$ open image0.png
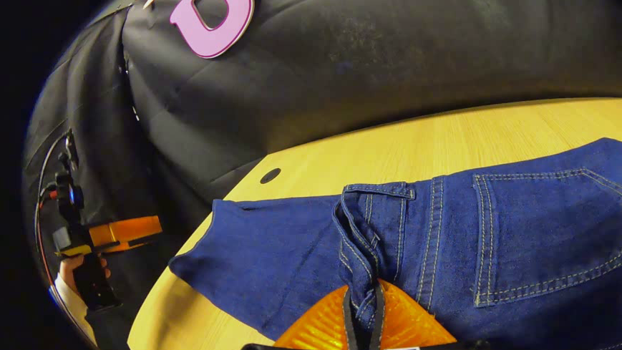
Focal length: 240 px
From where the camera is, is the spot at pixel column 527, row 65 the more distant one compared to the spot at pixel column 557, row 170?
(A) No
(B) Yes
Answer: (B)
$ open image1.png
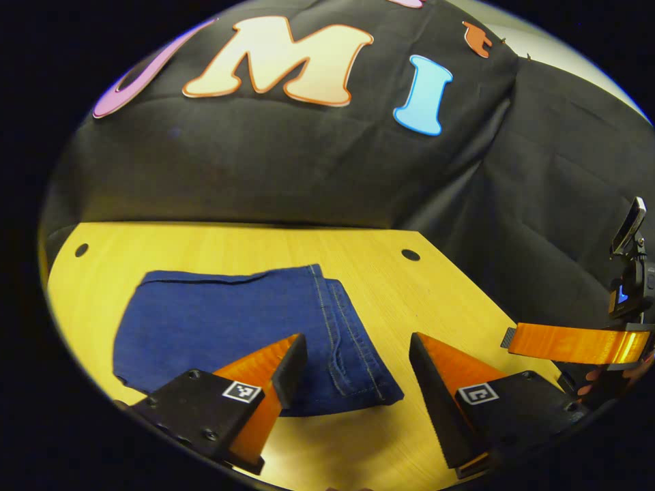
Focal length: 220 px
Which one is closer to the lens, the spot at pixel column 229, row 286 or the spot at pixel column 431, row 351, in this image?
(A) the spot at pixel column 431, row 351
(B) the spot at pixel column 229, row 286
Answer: (A)
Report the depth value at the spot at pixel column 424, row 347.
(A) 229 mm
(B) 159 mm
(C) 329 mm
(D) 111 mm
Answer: (D)
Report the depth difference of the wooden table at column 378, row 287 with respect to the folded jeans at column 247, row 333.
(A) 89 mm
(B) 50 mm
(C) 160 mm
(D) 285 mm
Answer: (C)
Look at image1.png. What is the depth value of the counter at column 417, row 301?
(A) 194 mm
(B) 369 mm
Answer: (B)
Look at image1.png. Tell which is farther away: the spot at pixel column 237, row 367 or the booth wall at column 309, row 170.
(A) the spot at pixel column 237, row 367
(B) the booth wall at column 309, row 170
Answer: (B)
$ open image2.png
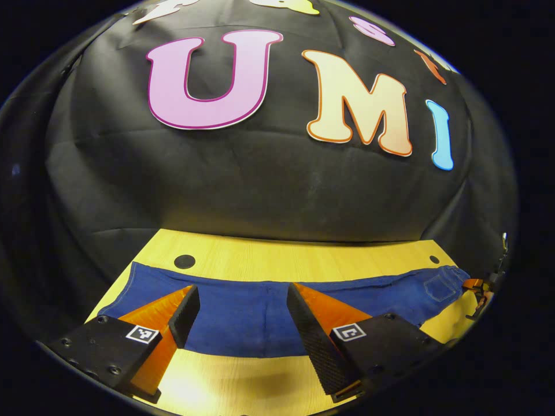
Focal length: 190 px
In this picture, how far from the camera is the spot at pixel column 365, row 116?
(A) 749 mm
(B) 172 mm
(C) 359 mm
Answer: (C)
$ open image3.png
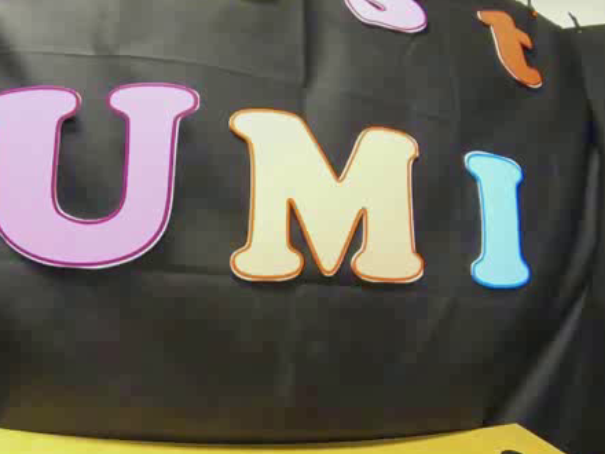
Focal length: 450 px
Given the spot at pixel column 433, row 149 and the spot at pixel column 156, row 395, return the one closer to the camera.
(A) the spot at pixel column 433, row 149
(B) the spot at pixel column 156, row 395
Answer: (B)
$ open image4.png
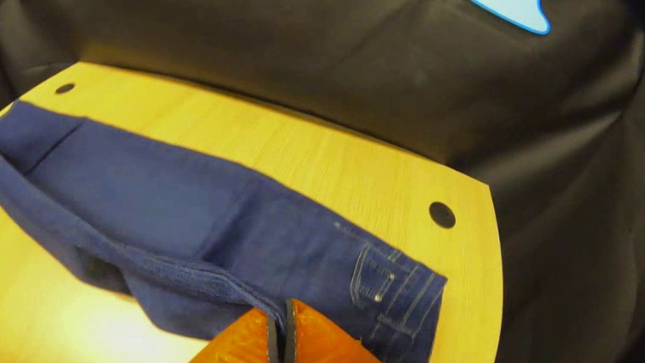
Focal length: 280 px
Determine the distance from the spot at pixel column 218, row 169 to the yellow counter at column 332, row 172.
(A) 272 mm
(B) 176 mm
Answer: (B)
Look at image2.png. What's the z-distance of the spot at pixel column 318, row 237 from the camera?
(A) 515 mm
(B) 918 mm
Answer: (A)
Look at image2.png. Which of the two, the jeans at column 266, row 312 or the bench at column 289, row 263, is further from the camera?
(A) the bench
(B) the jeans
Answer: (A)
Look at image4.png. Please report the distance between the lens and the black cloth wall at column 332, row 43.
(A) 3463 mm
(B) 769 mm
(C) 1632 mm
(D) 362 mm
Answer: (D)
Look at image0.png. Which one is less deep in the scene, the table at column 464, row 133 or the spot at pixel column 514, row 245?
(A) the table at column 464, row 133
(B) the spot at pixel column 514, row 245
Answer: (B)
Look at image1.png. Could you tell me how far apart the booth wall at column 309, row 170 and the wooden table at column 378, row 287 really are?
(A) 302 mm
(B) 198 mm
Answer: (A)
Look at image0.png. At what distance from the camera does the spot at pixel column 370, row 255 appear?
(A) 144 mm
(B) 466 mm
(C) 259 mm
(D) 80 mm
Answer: (A)
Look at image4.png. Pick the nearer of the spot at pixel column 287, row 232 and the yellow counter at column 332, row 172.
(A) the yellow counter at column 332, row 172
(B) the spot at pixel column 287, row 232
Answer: (B)
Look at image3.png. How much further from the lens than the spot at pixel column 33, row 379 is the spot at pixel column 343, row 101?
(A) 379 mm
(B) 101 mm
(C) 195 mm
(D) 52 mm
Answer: (C)
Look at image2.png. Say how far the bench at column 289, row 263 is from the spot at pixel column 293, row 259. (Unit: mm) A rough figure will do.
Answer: 20 mm.
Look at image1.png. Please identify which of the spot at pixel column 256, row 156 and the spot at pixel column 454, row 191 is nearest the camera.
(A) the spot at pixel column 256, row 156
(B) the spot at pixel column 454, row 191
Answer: (A)
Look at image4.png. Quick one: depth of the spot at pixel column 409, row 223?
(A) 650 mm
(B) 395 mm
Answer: (B)
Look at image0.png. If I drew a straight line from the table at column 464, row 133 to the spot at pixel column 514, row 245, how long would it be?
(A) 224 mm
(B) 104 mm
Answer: (A)
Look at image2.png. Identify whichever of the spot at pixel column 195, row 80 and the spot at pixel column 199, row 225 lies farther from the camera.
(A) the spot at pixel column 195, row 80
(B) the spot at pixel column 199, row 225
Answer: (B)
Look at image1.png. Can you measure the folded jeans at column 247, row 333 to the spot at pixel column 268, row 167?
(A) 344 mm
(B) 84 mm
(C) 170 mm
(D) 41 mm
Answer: (A)
